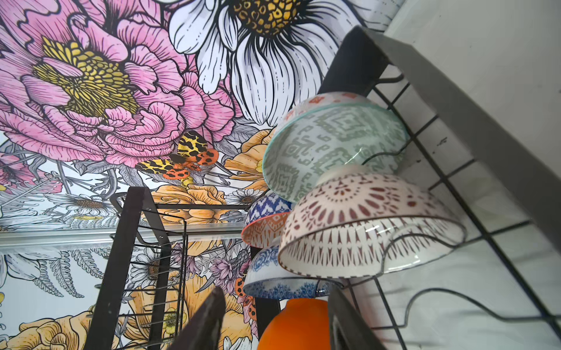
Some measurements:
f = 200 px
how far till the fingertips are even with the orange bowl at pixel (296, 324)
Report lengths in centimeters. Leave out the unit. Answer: 4.8
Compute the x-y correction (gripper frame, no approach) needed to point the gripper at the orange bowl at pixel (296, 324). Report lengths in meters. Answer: right by 0.019; down by 0.107
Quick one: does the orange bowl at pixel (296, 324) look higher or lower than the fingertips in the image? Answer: lower
